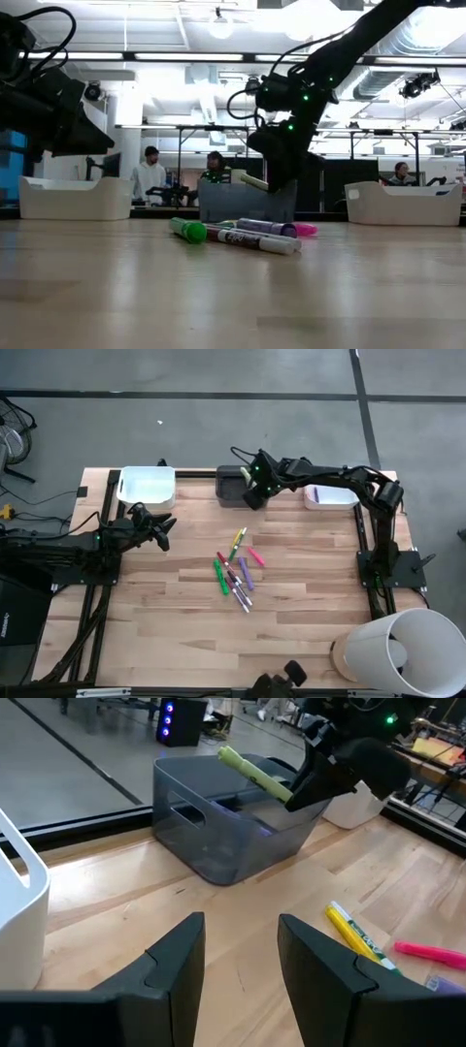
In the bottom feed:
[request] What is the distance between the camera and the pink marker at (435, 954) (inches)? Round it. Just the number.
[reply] 13
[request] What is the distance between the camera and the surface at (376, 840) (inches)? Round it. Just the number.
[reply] 22
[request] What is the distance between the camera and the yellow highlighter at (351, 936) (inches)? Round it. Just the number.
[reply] 12
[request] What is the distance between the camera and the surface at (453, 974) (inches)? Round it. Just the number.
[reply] 13
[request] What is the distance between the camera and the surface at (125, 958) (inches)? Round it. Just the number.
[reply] 9
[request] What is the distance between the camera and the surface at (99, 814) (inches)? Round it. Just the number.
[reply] 14
